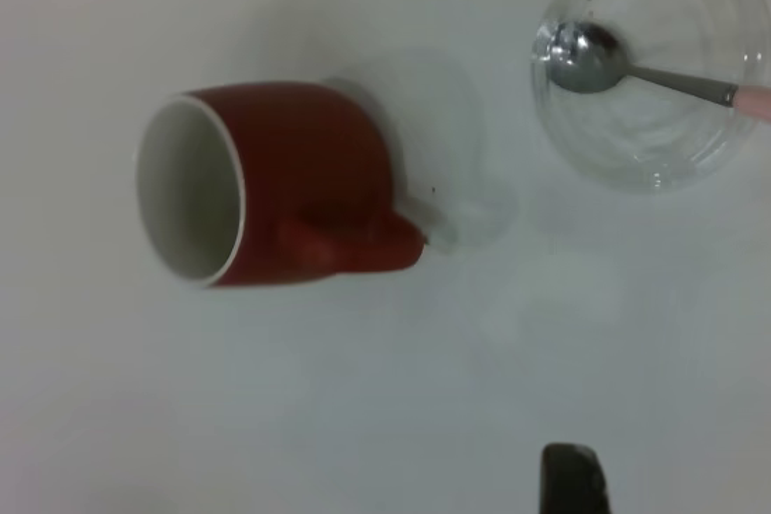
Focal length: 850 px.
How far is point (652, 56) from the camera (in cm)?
31.4
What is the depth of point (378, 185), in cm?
38.2
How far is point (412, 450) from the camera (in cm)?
42.0
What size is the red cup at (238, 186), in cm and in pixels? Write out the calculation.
True span ≈ 11.2 cm
Edges: (139, 198), (389, 168)
Span in the image = √((389 - 139)² + (198 - 168)²) = 252 px
